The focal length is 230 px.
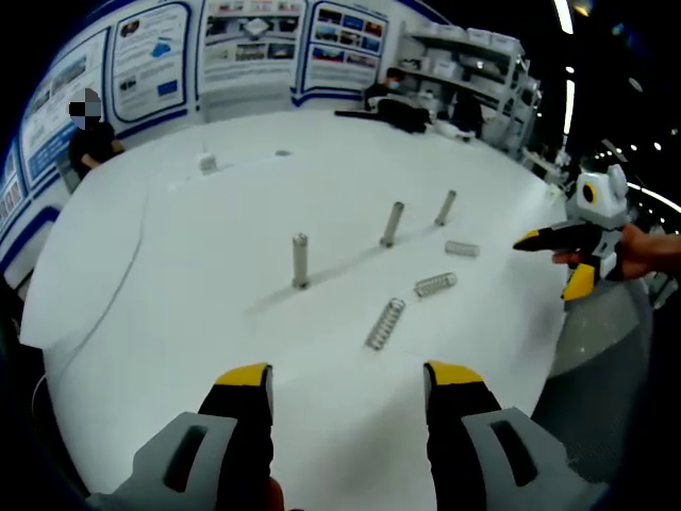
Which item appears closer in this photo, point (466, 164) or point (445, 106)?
point (466, 164)

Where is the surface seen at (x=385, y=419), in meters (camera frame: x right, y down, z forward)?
(0.031, 0.119, 0.137)

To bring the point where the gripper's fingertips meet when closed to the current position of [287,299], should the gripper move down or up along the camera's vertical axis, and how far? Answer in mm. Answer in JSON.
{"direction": "up", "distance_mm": 23}

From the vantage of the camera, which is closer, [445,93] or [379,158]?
[379,158]

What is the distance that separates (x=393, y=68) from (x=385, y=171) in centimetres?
253.8

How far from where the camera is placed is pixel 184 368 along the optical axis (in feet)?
0.442

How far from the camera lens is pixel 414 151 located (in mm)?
602

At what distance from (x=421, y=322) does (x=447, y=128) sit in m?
1.123

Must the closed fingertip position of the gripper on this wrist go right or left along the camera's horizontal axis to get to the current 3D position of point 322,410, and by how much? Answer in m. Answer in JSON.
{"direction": "left", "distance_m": 0.019}

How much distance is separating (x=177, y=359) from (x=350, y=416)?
14.9cm

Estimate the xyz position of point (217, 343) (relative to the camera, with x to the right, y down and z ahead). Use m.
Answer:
(-0.106, 0.069, 0.158)

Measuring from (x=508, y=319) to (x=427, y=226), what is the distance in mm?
177

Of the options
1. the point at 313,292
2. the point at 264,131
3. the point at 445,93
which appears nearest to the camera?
the point at 313,292

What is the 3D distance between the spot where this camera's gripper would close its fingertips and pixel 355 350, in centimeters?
6.2

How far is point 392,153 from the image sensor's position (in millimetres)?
539

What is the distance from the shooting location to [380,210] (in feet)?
1.072

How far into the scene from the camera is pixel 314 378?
15.4 centimetres

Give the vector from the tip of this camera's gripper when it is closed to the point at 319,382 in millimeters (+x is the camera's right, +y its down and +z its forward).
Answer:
(-22, 34, 37)

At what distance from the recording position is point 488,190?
1.663 ft

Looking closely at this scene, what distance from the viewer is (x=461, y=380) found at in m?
0.081

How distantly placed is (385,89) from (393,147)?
2.092 meters

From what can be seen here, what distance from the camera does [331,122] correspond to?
730mm

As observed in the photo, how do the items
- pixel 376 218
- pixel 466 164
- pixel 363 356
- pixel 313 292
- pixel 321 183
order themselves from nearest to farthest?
pixel 363 356
pixel 313 292
pixel 376 218
pixel 321 183
pixel 466 164

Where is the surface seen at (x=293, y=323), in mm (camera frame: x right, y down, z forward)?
(-44, 54, 185)

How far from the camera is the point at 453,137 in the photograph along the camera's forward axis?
37.30 inches

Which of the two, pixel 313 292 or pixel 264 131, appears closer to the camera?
pixel 313 292

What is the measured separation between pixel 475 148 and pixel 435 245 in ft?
3.469
